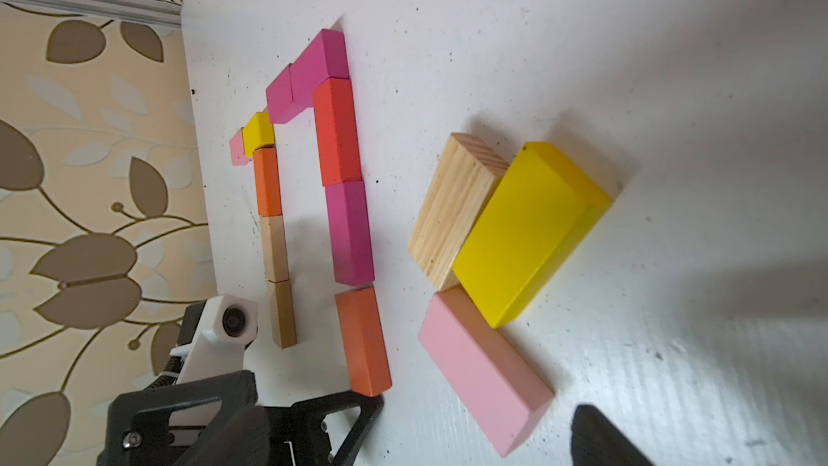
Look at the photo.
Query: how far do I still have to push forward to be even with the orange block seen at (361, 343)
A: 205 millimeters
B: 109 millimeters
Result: B
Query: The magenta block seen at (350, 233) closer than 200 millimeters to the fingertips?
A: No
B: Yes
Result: B
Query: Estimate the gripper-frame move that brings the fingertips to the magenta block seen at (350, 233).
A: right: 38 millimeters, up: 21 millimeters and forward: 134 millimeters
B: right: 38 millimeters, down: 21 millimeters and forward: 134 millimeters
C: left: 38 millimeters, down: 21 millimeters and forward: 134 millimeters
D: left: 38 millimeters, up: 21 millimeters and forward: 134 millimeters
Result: C
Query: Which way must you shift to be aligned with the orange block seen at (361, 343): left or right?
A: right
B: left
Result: B
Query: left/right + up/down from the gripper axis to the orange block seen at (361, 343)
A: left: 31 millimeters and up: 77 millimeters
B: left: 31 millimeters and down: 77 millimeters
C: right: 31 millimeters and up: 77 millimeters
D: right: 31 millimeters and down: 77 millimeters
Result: B
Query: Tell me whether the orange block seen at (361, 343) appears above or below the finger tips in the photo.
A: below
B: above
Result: B
